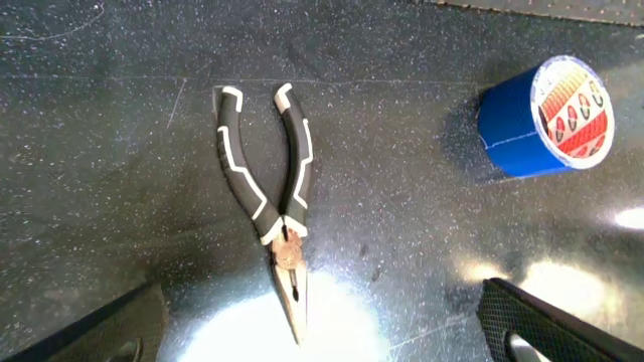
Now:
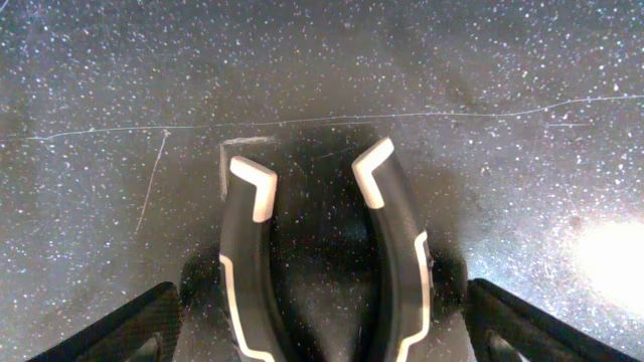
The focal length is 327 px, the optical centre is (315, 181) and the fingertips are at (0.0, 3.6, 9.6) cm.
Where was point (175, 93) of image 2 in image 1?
[190, 63]
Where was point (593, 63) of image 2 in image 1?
[363, 68]
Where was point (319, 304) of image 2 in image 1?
[262, 164]
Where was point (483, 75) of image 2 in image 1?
[324, 68]
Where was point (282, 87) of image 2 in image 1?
[241, 65]
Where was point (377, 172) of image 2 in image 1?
[286, 93]
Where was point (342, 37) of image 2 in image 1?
[266, 47]
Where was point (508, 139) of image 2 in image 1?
[337, 93]
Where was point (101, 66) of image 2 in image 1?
[151, 47]
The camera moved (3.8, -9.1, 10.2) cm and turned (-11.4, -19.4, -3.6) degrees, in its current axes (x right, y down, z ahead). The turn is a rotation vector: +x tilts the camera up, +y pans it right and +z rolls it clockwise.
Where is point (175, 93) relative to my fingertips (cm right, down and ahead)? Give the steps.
Same point in image 1: (190, 63)
Lens distortion: small
With the camera's turn undone = (190, 63) rotated by (11.4, 19.4, 3.6) degrees = (310, -11)
Disparity in x = 310 − 175 = 135 px
Pixels from centre = 310 − 315 = -5 px
Depth = (focal length × move right − pixels from centre × move ahead) ÷ disparity = (327 × 3.8 − (-5) × 10.2) ÷ 135 = (1242.6 − (-51)) ÷ 135 = 1293.6 ÷ 135 = 9.6 cm
Right of the camera = (x − centre x) × depth ÷ focal length = (175 − 315) × 9.6 ÷ 327 = -4.1 cm
Down from the camera = (y − centre y) × depth ÷ focal length = (93 − 181) × 9.6 ÷ 327 = -2.6 cm
From the fingertips = (right, down, depth) − fingertips = (-4.1, -2.6, 9.6) − (0.0, 3.6, 9.6) = (-4.1, -6.2, 0.0) cm
Between the fingers? no
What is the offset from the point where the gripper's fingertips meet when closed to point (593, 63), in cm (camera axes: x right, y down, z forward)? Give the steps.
Same point in image 1: (363, 68)
Lens distortion: small
With the camera's turn undone = (363, 68) rotated by (11.4, 19.4, 3.6) degrees = (511, -25)
Disparity in y = -25 − 63 = -88 px
Pixels from centre = -25 − 181 = -206 px
Depth = (focal length × move down − pixels from centre × move ahead) ÷ disparity = (327 × (-9.1) − (-206) × 10.2) ÷ (-88) = (-2975.7 − (-2101.2)) ÷ (-88) = -874.5 ÷ (-88) = 9.9 cm
Right of the camera = (x − centre x) × depth ÷ focal length = (593 − 315) × 9.9 ÷ 327 = 8.4 cm
Down from the camera = (y − centre y) × depth ÷ focal length = (63 − 181) × 9.9 ÷ 327 = -3.6 cm
From the fingertips = (right, down, depth) − fingertips = (8.4, -3.6, 9.9) − (0.0, 3.6, 9.6) = (8.4, -7.2, 0.3) cm
Between the fingers? no
